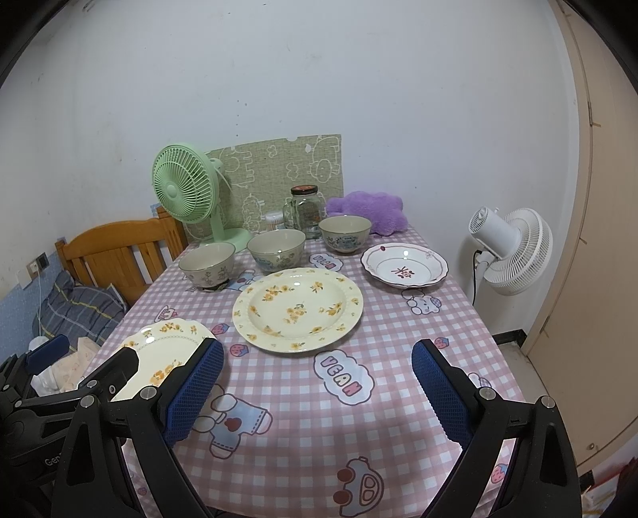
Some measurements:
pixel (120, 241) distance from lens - 30.2 inches.
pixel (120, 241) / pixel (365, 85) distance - 41.4 inches.
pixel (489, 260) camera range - 24.3 inches.
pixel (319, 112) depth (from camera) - 23.2 inches.
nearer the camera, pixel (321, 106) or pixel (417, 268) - Pixel (417, 268).
